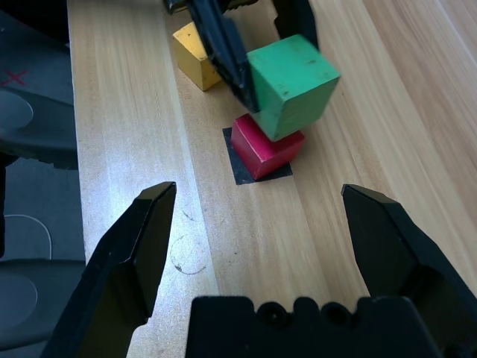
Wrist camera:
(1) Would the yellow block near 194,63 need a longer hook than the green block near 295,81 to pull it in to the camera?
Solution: yes
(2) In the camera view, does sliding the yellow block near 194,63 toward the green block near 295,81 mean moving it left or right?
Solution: right
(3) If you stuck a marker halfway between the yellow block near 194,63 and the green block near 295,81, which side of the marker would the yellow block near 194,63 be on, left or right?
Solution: left
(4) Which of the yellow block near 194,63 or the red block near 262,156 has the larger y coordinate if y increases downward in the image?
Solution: the red block
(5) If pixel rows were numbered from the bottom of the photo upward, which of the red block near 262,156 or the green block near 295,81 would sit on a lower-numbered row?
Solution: the red block
